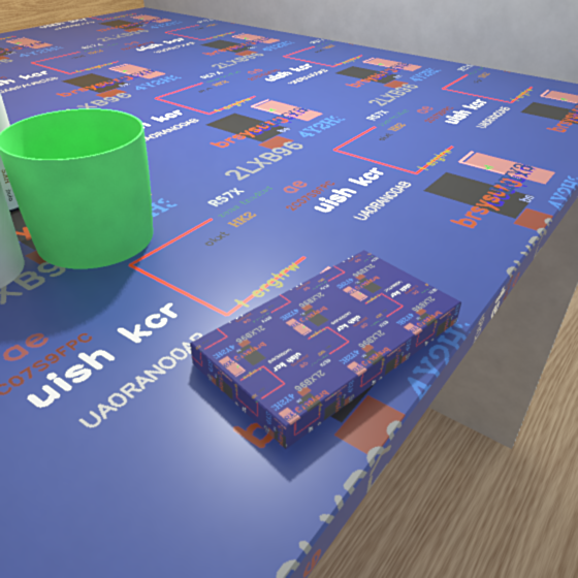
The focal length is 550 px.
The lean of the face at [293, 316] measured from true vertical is 90°.
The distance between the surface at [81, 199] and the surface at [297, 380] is 226 mm.
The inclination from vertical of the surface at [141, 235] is 5°.
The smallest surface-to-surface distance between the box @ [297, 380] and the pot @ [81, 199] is 143 mm.
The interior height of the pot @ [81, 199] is 97 mm.
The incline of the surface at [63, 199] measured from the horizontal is 88°.
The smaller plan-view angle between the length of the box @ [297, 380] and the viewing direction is 47°.
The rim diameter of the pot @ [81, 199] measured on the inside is 111 mm.
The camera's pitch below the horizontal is 36°.
